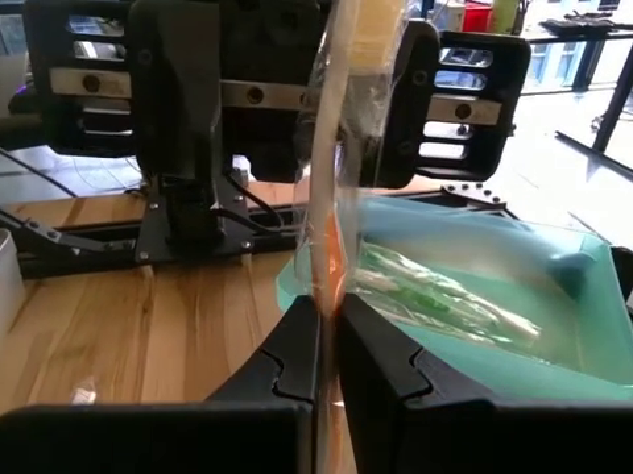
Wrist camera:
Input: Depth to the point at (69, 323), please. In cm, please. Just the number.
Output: 38.7
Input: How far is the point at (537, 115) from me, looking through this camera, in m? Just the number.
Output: 3.477
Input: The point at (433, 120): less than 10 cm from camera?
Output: no
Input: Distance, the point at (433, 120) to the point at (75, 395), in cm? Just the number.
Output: 30.5
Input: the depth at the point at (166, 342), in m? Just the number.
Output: 0.371
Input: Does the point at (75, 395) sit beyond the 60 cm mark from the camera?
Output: no
